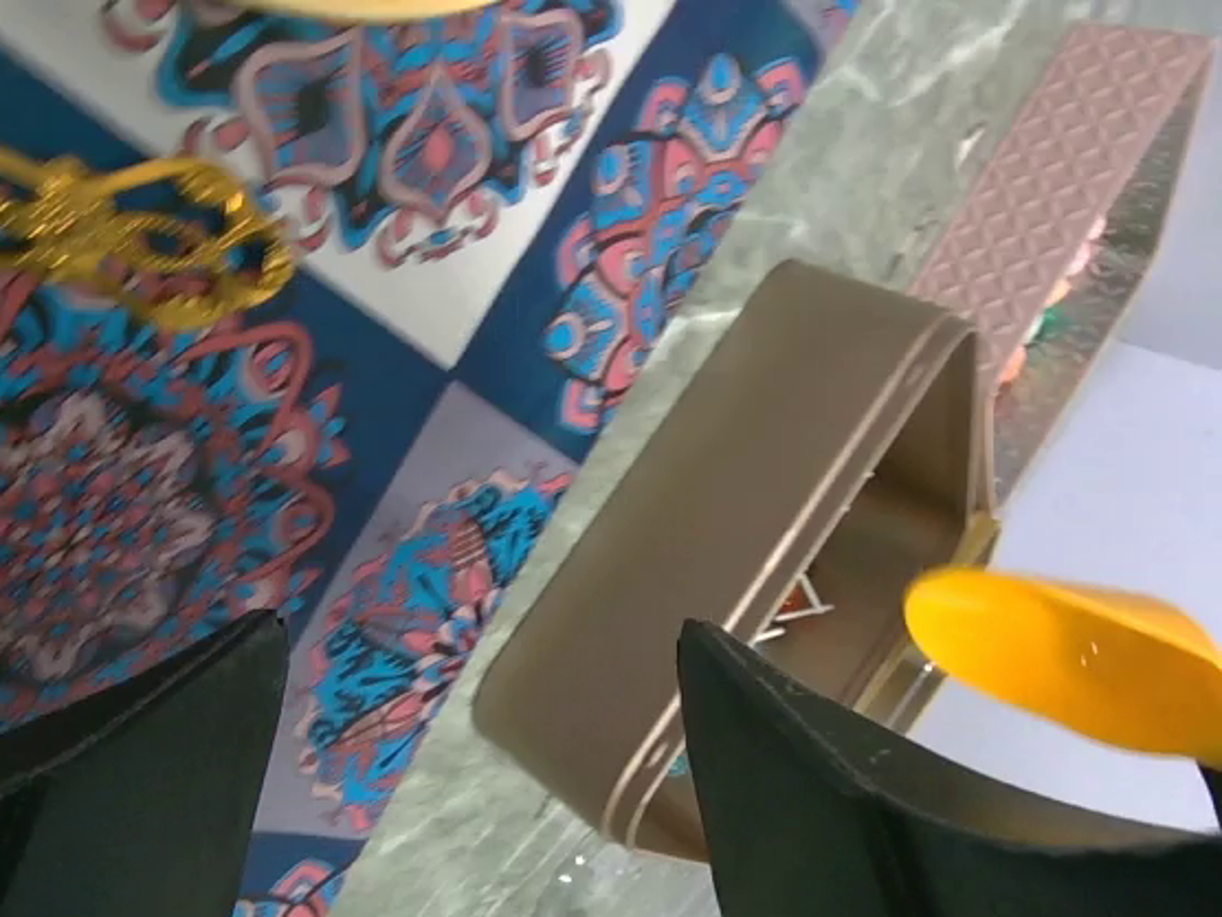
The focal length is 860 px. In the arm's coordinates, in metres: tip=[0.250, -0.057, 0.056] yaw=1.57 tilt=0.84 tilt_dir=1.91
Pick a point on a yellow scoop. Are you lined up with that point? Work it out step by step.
Yellow scoop: at (1113, 665)
Where the gripper would land if it went straight down: (318, 522)
Error right in the image ≈ 0.234 m
Error up in the image ≈ -0.116 m
Image right, in the arm's axes = (cos(yaw), sin(yaw)) = (cos(1.57), sin(1.57)) = (0.001, 1.000)
Image up, in the arm's axes = (-sin(yaw), cos(yaw)) = (-1.000, 0.001)
Move = error right * image right + error up * image up = 0.234 * (0.001, 1.000) + (-0.116) * (-1.000, 0.001) = (0.116, 0.234) m
New position = tip + move = (0.250, -0.057) + (0.116, 0.234) = (0.366, 0.177) m
Length of the move = sqrt(0.116^2 + 0.234^2) = 0.261 m
Lined up (within 0.02 m)? 0.261 >= 0.02, so no
